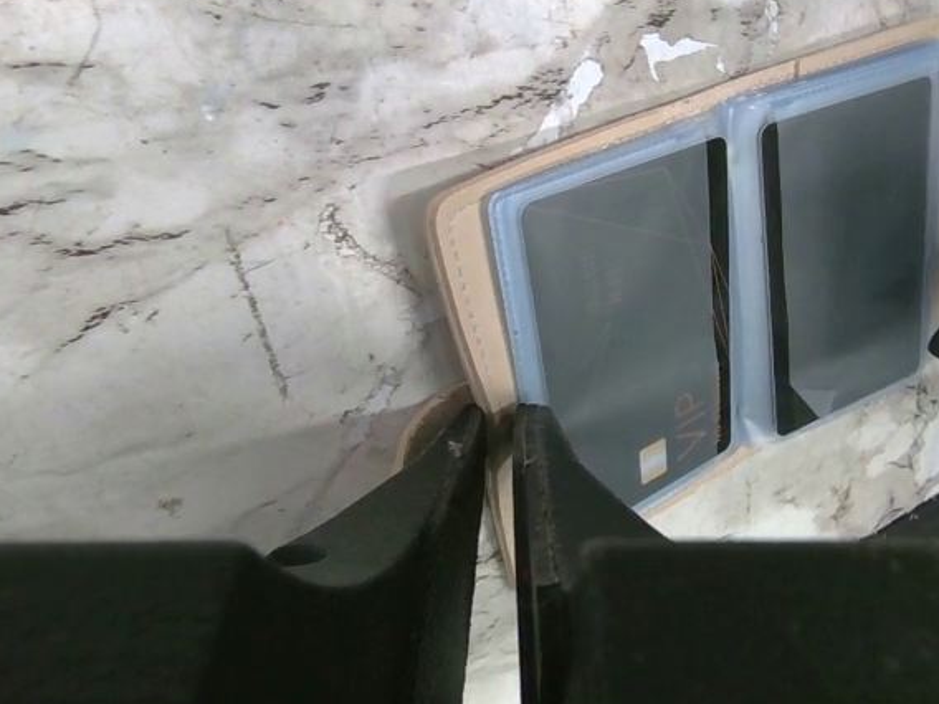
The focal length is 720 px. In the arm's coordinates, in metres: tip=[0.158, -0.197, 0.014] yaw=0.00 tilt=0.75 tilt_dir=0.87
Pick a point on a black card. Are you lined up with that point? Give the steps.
Black card: pixel (629, 232)
Where the gripper would land, going straight down: (485, 408)
Offset right in the picture ≈ 0.034 m
Offset up in the picture ≈ 0.036 m
Picture right, in the arm's axes = (cos(yaw), sin(yaw)) = (cos(0.00), sin(0.00)) = (1.000, 0.000)
Picture up, in the arm's axes = (-sin(yaw), cos(yaw)) = (0.000, 1.000)
Move = offset right * picture right + offset up * picture up = 0.034 * (1.000, 0.000) + 0.036 * (0.000, 1.000) = (0.034, 0.036) m
New position = tip + move = (0.158, -0.197) + (0.034, 0.036) = (0.192, -0.161) m
Distance to move = sqrt(0.034^2 + 0.036^2) = 0.050 m
Lined up (within 0.02 m)? 0.050 >= 0.02, so no
